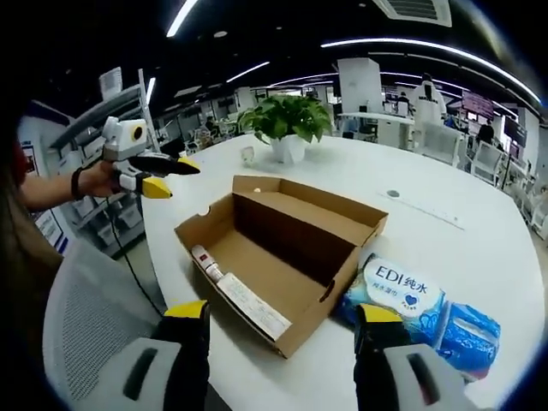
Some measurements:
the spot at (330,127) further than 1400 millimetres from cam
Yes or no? no
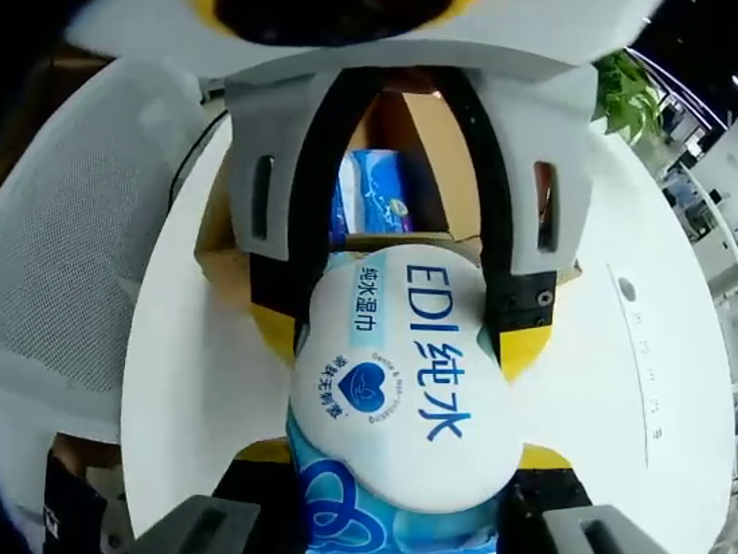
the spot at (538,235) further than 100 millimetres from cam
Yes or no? no
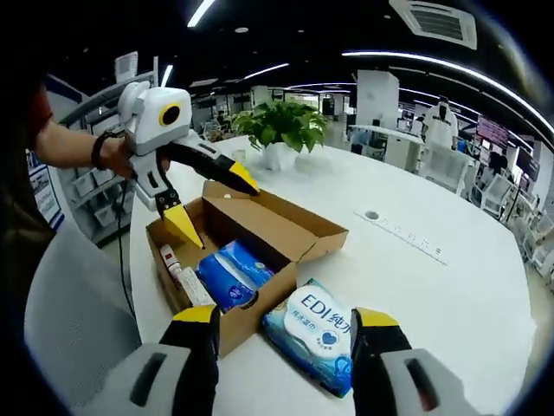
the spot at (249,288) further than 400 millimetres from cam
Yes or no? no
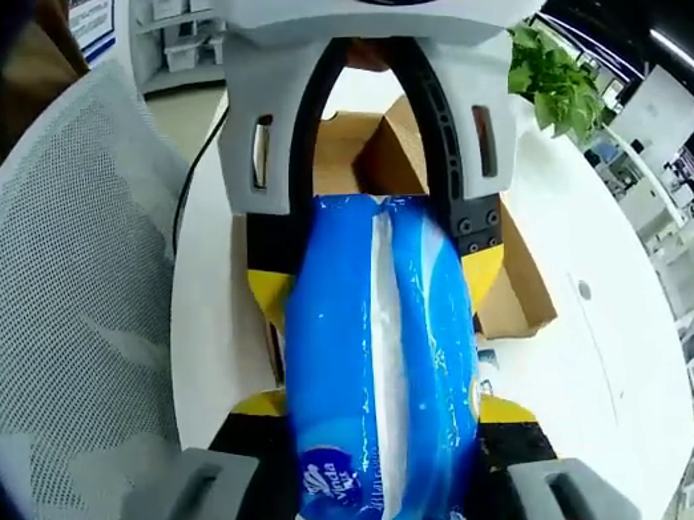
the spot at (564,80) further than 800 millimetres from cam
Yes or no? no
